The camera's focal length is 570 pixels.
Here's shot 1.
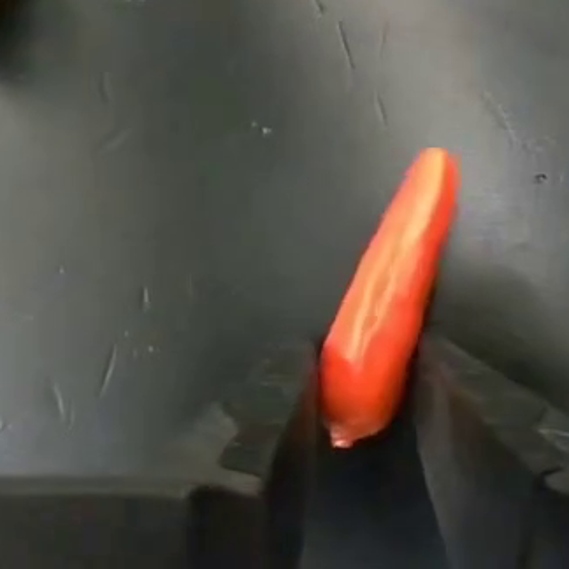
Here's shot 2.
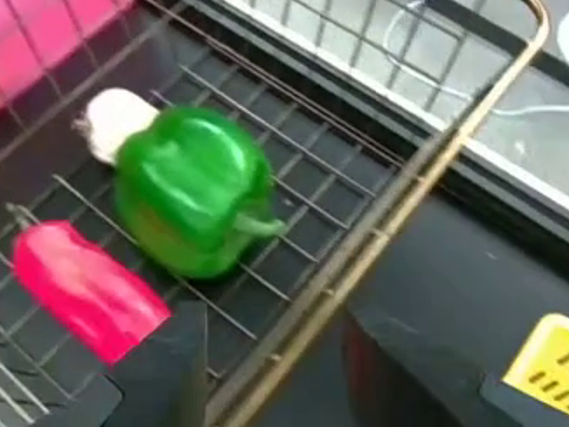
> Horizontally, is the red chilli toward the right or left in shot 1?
right
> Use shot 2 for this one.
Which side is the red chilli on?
left
